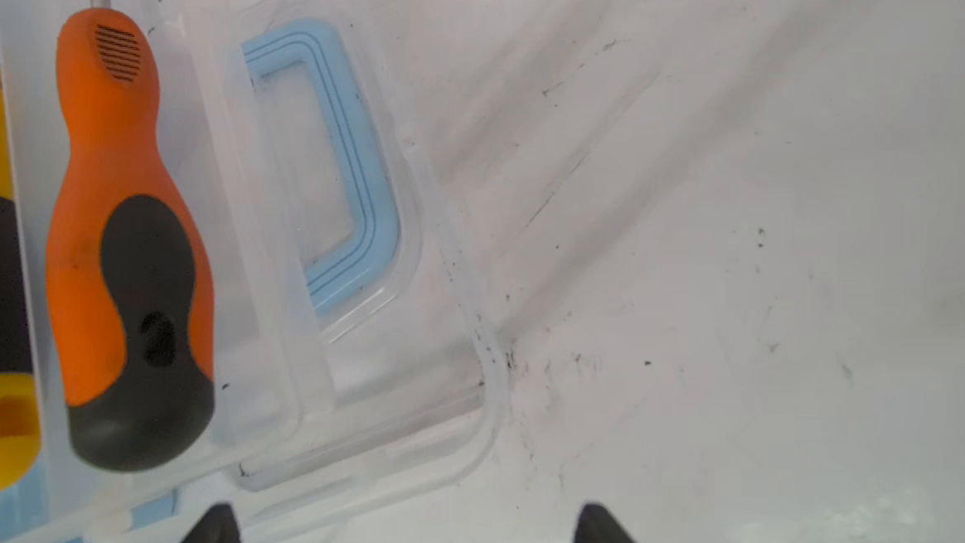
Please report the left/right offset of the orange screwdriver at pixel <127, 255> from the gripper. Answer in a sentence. The TCP must translate sideways to align with the orange screwdriver at pixel <127, 255>, by 0.058 m left.
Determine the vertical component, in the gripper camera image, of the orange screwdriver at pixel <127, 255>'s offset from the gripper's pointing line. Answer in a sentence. Looking through the wrist camera, the vertical separation between the gripper's forward line and the orange screwdriver at pixel <127, 255> is 0.027 m up.
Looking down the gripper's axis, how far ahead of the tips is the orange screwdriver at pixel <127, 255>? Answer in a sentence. The along-axis distance from the fingertips to the orange screwdriver at pixel <127, 255> works out to 0.045 m.
